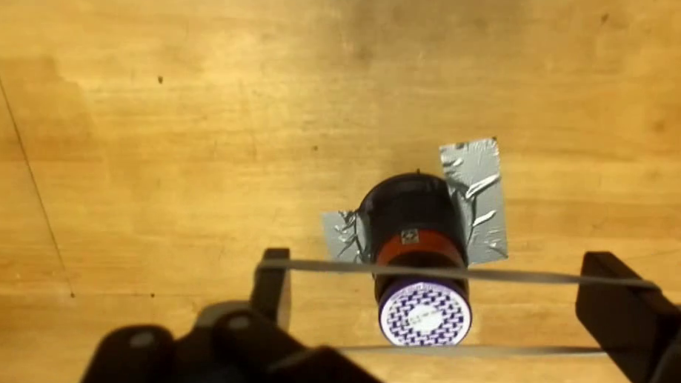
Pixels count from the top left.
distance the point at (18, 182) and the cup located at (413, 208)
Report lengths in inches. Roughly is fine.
15 inches
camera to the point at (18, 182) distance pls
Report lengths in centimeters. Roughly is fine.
52 centimeters
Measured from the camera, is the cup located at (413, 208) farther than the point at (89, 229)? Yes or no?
no
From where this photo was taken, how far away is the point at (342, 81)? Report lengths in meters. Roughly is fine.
0.46 meters
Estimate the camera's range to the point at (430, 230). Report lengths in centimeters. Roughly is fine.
43 centimeters
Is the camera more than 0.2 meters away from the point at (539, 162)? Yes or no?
yes
